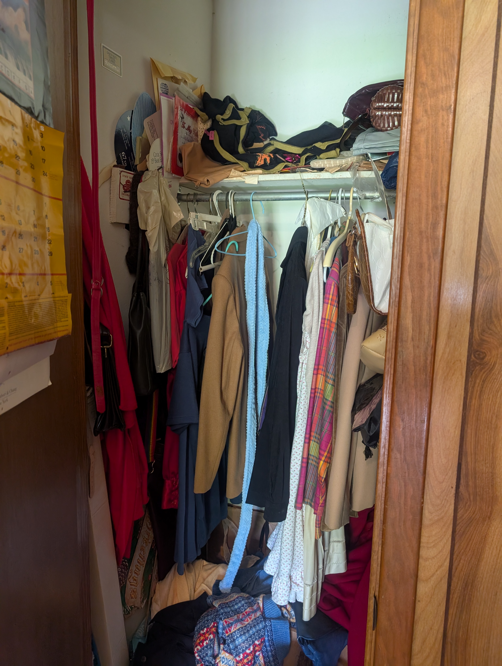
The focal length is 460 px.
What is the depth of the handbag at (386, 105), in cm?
139.2
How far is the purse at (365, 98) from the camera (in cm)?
145.7
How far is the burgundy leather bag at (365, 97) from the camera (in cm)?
145.7
